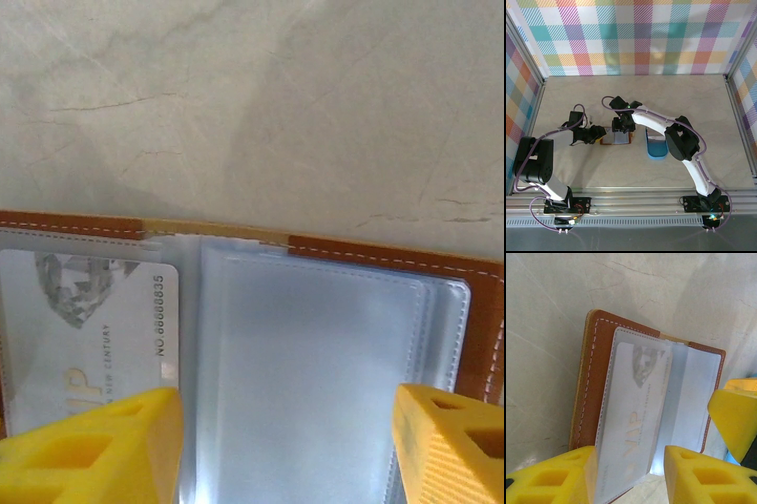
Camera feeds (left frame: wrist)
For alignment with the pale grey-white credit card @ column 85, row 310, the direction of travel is left.
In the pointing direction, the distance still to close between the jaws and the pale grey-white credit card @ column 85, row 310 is 3 cm.
